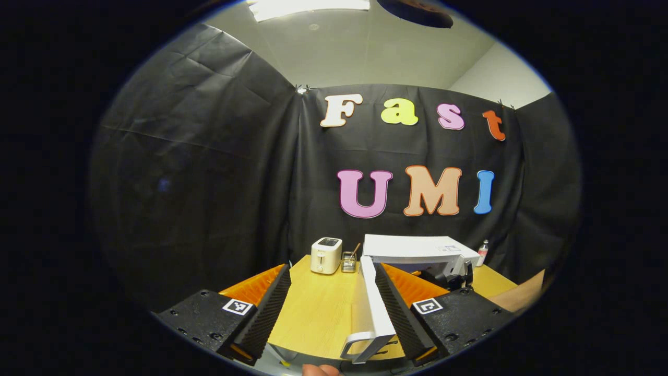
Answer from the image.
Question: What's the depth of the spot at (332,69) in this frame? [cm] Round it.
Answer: 133 cm.

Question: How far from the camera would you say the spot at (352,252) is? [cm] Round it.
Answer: 77 cm.

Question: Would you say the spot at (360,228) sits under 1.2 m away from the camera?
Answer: Yep.

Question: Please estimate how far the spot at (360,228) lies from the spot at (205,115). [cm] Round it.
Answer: 97 cm.

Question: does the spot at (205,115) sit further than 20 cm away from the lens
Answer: Yep.

